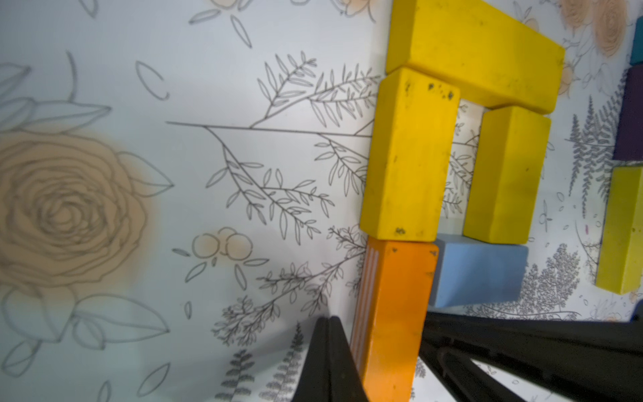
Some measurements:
Q1. The yellow block at pixel <408, 156>: how far in front of the fingers, along the direction the hand points?
A1. About 2 centimetres.

Q2. how much to move the arm left or right and up or down so it lines up with the yellow block at pixel <408, 156>
A2. 3 centimetres right and 6 centimetres up.

Q3. what in-plane offset gets the end effector aligned with the orange block at pixel <394, 313> in the wrist cam view
A3. 3 centimetres right and 1 centimetre up.

